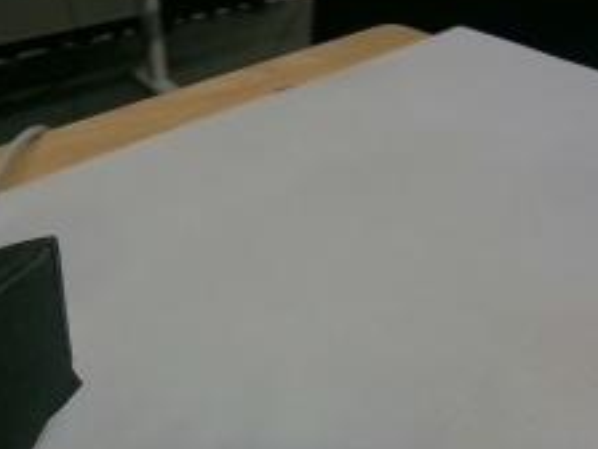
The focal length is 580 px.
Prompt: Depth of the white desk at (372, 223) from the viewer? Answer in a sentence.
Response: The distance between the camera and the white desk at (372, 223) comes out to 371 mm.

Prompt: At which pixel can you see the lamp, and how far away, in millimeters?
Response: I don't see any lamp in this image.

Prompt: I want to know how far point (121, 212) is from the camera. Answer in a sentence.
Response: From the viewpoint of this photo, point (121, 212) is 366 mm away.

